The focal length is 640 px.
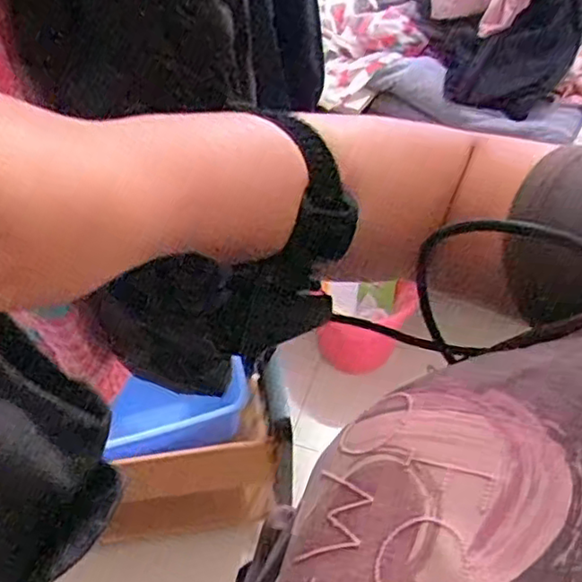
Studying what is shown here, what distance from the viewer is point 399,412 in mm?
266

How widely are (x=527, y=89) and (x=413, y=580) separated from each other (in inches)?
45.83

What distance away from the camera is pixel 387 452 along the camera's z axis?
0.830ft

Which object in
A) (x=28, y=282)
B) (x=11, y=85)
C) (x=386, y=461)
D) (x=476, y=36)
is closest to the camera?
(x=28, y=282)

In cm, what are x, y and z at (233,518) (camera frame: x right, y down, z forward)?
(-11.7, 46.4, 126.9)

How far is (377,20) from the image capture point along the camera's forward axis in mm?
1265

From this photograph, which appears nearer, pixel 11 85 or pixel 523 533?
pixel 523 533

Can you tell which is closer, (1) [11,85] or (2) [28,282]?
(2) [28,282]

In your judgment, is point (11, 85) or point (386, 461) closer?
point (386, 461)

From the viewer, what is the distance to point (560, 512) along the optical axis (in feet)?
0.69

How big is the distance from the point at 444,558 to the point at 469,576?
1.0 centimetres

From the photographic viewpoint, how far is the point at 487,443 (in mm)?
239

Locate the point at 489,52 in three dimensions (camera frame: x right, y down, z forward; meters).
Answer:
(0.337, -0.407, 1.159)

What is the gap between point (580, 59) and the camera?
114.4cm

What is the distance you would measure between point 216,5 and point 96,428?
0.28 m

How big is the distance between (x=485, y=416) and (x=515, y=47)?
41.13 inches

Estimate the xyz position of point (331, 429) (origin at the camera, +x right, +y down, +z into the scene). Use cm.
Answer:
(9.1, 31.8, 145.2)

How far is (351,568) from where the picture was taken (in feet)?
0.76

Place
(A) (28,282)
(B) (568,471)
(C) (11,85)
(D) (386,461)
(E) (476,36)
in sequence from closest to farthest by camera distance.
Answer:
(A) (28,282), (B) (568,471), (D) (386,461), (C) (11,85), (E) (476,36)

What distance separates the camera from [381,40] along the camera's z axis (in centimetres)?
125.9

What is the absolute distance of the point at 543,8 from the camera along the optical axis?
108.6 cm

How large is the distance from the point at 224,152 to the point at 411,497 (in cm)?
15.8

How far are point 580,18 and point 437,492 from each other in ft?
3.84
